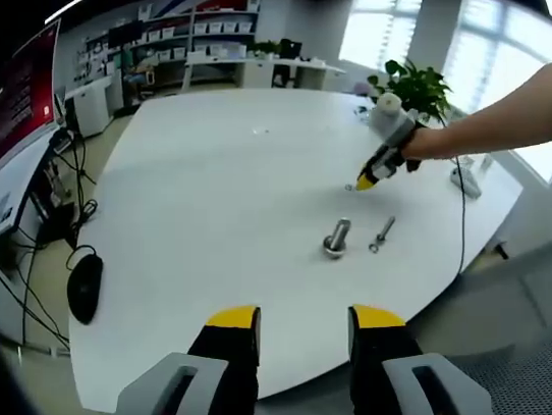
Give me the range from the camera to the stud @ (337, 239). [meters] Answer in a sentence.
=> Looking through the camera, the stud @ (337, 239) is about 0.295 m away.
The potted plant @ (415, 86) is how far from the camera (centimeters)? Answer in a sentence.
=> Seen from the camera, the potted plant @ (415, 86) lies at a depth of 68.6 cm.
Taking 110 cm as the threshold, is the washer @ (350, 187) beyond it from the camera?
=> no
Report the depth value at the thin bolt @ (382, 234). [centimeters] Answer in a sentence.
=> The thin bolt @ (382, 234) has a depth from the camera of 34.1 cm.
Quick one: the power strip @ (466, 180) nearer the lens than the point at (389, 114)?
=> no
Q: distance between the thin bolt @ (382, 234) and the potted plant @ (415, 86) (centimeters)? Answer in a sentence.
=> From the thin bolt @ (382, 234) to the potted plant @ (415, 86) it is 78.6 cm.
